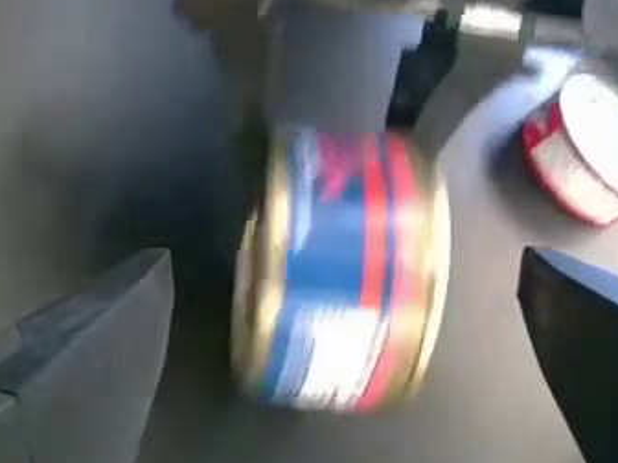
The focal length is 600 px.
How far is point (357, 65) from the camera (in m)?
0.32
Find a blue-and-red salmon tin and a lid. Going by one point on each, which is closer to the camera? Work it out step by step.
Blue-and-red salmon tin: pixel (346, 243), depth ≈ 15.1 cm
Lid: pixel (611, 133), depth ≈ 34.4 cm
Depths: 15.1 < 34.4
Answer: blue-and-red salmon tin
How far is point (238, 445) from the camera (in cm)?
19.1
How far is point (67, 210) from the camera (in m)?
0.20
